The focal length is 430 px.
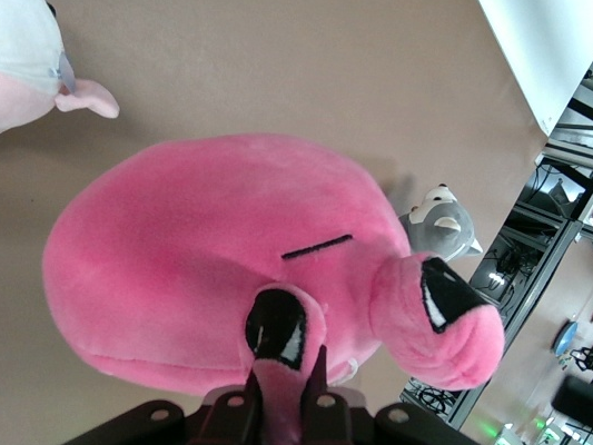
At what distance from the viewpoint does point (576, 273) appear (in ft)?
5.691

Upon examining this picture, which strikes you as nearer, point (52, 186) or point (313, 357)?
point (313, 357)

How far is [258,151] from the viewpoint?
7.59 inches

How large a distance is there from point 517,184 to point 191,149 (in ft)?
3.437

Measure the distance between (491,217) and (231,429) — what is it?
1051 mm

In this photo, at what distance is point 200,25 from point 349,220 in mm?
368

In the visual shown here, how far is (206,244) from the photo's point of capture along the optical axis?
17.4 cm

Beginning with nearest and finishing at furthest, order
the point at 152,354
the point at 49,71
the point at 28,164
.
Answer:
the point at 152,354, the point at 49,71, the point at 28,164

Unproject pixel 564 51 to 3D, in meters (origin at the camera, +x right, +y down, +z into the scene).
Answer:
(0.607, -0.387, 0.938)

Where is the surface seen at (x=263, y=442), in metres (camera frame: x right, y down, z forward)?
(-0.010, 0.065, 0.128)

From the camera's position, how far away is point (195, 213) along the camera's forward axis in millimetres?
176

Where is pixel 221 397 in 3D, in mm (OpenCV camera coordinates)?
(-21, 49, 122)

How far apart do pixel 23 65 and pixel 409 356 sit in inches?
10.27

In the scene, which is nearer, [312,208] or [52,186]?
[312,208]

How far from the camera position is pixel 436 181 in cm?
83.2

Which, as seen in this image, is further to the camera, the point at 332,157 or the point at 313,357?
the point at 332,157

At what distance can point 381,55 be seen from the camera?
625mm

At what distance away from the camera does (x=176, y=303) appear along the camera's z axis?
168 millimetres

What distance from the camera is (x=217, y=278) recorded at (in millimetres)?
170

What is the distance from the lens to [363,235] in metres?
0.183

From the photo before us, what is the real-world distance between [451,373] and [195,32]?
43.1cm

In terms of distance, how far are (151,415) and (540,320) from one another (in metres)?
1.898

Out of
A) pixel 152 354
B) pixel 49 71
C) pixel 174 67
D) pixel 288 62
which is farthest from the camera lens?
pixel 288 62
